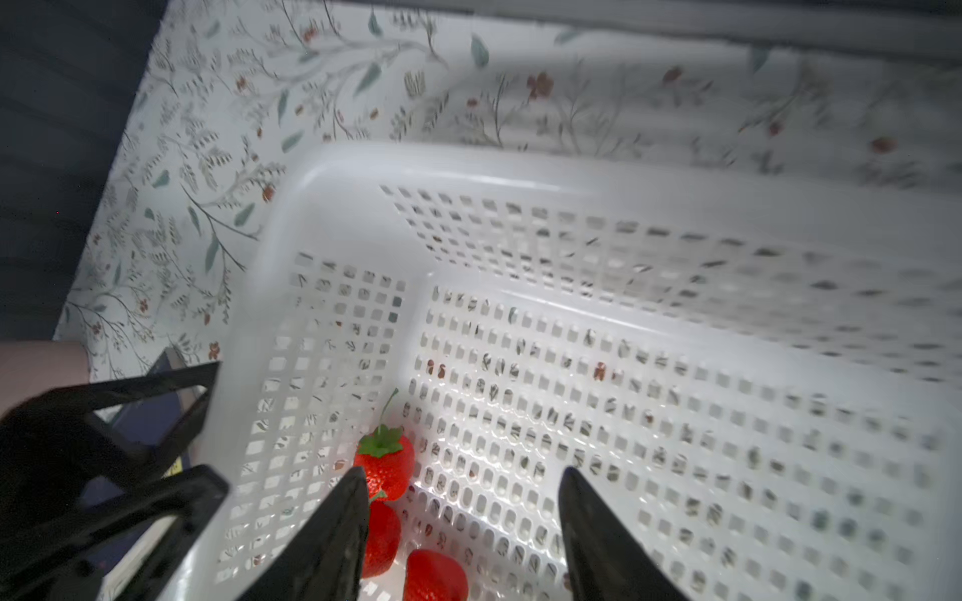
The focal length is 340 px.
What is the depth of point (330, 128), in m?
0.297
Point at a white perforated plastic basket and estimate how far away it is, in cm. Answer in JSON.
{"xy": [696, 334], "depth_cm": 18.1}
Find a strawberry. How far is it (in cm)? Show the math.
Position in the image: (436, 581)
Opposite edges: (406, 575), (465, 575)
Size in the image = 465 - 406 = 59 px
Physical size ≈ 3.5 cm
Depth = focal length * physical size / size in the image = 340 * 3.5 / 59 = 20.2 cm
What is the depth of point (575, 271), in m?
0.173
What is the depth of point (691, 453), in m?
0.178
